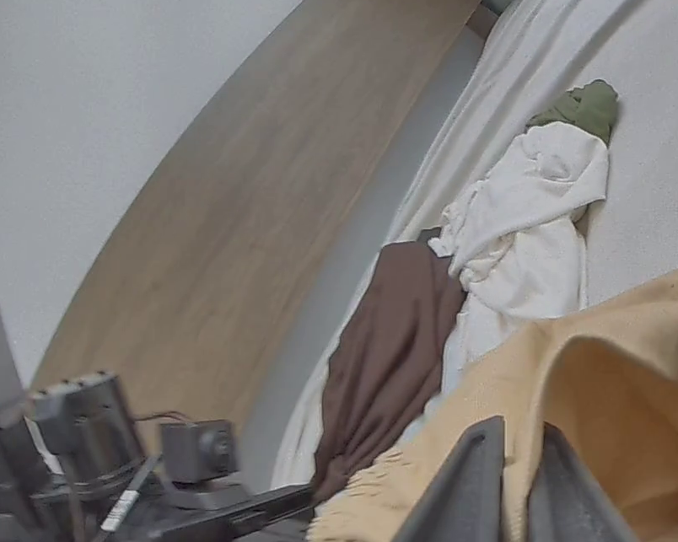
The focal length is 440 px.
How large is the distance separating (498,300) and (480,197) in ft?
0.460

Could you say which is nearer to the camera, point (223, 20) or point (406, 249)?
point (406, 249)

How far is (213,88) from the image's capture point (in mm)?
1015

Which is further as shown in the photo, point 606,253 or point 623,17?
point 623,17

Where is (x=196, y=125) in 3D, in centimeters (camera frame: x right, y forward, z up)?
(-31.8, 93.8, 29.5)

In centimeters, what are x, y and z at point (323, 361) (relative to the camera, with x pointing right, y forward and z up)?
(-3.2, 83.1, -16.3)

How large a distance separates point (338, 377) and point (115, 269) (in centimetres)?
54.7

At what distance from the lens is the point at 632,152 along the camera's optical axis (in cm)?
28.0

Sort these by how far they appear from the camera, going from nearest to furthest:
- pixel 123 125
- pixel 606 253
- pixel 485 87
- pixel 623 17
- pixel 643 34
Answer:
pixel 606 253 < pixel 643 34 < pixel 623 17 < pixel 485 87 < pixel 123 125

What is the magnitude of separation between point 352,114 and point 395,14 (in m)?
0.340

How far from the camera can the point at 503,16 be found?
1.059 m

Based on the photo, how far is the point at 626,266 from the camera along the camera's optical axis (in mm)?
242

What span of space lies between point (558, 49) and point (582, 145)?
33.1cm

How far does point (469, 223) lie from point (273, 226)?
55.7 centimetres

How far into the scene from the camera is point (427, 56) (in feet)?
3.460

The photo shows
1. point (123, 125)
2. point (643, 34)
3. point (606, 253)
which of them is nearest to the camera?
point (606, 253)

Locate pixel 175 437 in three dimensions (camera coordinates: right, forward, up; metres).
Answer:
(-0.085, 0.226, -0.083)

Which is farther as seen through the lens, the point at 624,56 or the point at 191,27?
the point at 191,27

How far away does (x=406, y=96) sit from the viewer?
40.43 inches

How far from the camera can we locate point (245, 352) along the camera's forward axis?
2.909ft

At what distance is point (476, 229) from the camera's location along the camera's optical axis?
1.276 feet

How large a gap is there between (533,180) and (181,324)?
73.6 cm

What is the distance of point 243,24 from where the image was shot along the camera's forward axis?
105.4cm
